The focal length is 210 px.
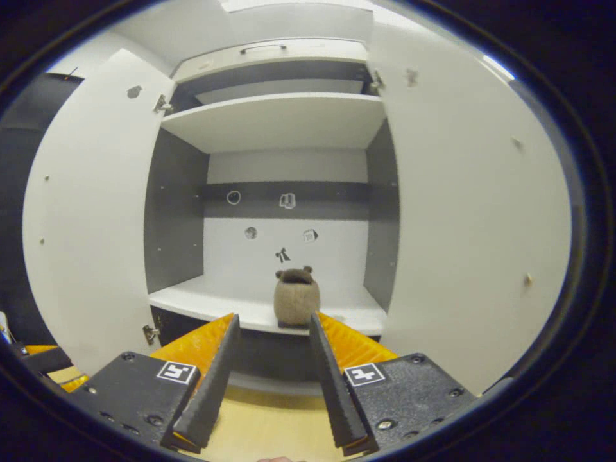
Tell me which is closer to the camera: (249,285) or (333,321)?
(333,321)

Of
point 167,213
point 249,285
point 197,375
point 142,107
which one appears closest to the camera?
point 197,375

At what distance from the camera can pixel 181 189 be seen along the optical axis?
1.499 feet

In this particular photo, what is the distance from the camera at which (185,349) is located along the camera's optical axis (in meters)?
0.077

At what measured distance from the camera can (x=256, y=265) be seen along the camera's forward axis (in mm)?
572

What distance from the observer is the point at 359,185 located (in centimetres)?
55.2

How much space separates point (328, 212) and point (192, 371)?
52.8 centimetres

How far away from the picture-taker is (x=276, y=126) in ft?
1.408

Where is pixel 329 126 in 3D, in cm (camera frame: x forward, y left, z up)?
(42.8, -6.1, 28.1)

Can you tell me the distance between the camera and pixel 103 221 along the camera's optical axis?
21.1 cm

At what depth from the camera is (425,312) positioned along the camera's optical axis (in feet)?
0.608

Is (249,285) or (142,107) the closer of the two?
(142,107)

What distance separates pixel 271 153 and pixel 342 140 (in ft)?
0.712

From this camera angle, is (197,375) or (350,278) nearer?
(197,375)

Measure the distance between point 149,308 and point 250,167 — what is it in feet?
1.688

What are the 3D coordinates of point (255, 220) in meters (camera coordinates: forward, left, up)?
(0.572, 0.151, 0.035)

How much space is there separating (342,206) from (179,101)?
57.0 cm

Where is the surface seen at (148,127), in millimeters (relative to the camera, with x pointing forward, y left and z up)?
(287, 331, 266)

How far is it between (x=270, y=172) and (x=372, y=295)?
1.534ft

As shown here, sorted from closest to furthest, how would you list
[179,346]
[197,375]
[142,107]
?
[197,375] < [179,346] < [142,107]

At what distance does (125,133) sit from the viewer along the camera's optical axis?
225 millimetres

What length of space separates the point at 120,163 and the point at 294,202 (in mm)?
448

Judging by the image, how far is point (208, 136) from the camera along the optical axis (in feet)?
1.467
